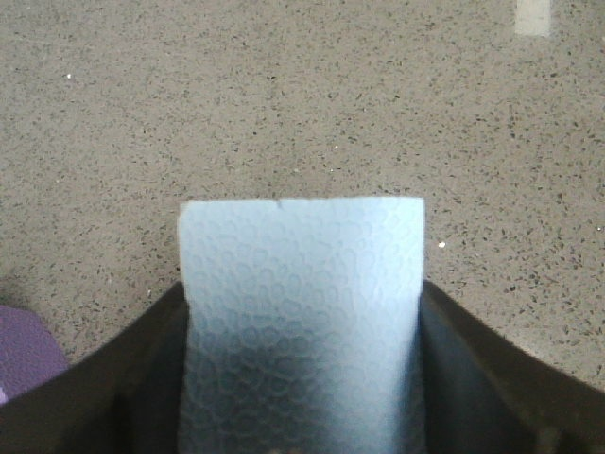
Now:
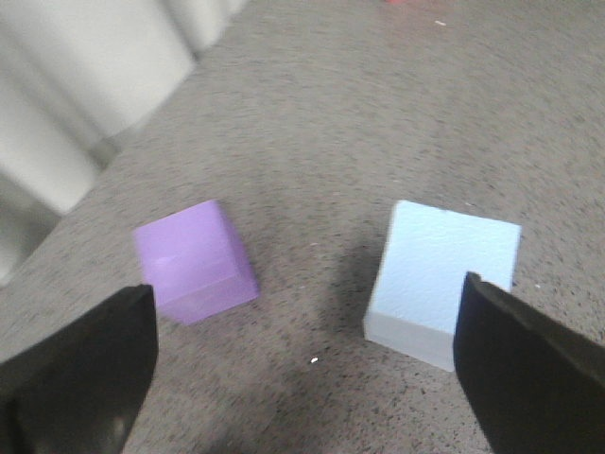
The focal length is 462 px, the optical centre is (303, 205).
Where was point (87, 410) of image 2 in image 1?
on the gripper
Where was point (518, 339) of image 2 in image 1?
on the gripper
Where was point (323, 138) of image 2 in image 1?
[129, 144]
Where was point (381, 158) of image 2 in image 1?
[210, 146]
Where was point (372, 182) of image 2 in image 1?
[207, 181]
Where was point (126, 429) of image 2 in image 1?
on the gripper
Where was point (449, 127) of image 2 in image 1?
[282, 81]
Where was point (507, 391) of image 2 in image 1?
on the gripper
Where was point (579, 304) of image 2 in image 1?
[496, 249]
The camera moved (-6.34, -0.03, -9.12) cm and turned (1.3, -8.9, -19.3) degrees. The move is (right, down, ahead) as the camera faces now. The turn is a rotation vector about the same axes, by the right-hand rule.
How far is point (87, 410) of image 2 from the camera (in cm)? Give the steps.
Same point in image 1: it moves with the camera, so can't triangulate
Depth ~ 7.7 cm
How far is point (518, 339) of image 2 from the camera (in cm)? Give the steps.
Same point in image 1: it moves with the camera, so can't triangulate
Depth ~ 8.3 cm
